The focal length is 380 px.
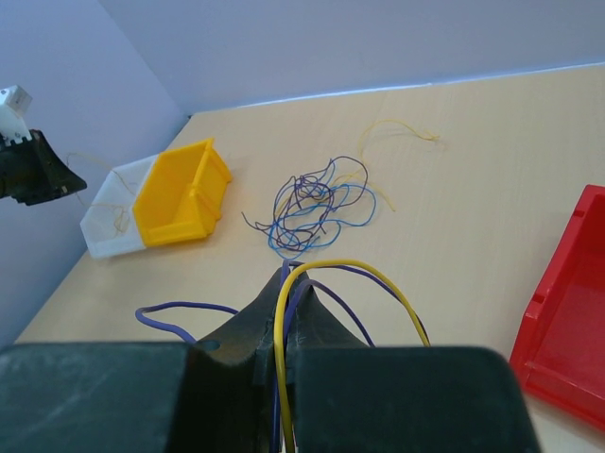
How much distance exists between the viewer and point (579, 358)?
12.08 inches

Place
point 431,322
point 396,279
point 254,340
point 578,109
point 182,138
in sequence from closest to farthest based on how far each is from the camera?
point 254,340 → point 431,322 → point 396,279 → point 578,109 → point 182,138

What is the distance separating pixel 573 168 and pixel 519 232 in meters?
0.106

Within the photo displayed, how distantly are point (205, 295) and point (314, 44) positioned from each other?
47.1 centimetres

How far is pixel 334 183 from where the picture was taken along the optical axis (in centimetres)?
56.3

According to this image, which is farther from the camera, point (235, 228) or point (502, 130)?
point (235, 228)

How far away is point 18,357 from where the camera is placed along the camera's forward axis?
0.033 m

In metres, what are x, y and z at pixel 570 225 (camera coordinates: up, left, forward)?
(0.003, -0.218, 0.303)

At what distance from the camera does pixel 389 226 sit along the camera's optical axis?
472mm

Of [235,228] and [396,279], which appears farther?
[235,228]

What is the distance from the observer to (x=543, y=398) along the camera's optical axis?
28.1cm

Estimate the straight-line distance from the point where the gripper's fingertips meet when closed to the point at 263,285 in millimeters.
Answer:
353

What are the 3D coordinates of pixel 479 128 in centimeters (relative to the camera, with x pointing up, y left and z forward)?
(13.9, -24.3, 51.5)

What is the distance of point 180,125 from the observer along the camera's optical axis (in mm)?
955

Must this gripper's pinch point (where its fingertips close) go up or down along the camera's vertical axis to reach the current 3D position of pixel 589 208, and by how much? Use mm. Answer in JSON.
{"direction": "up", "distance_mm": 36}

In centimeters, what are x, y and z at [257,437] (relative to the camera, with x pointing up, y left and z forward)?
(-3.6, 0.8, 6.4)

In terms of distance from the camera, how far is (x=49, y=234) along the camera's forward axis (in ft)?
2.346

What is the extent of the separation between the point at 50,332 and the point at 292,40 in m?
0.652

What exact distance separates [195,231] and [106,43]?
0.512m

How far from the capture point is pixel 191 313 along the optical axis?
51.3 centimetres

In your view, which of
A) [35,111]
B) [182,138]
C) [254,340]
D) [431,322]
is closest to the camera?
[254,340]

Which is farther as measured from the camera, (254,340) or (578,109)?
(578,109)

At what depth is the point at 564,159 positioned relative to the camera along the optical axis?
0.431m

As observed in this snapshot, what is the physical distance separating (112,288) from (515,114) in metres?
0.670

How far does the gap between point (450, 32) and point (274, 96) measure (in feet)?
1.241

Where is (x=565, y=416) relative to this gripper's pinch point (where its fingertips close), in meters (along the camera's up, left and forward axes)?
(-0.128, -0.210, 0.140)

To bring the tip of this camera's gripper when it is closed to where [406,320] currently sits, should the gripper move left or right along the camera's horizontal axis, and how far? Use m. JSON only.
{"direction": "right", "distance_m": 0.112}
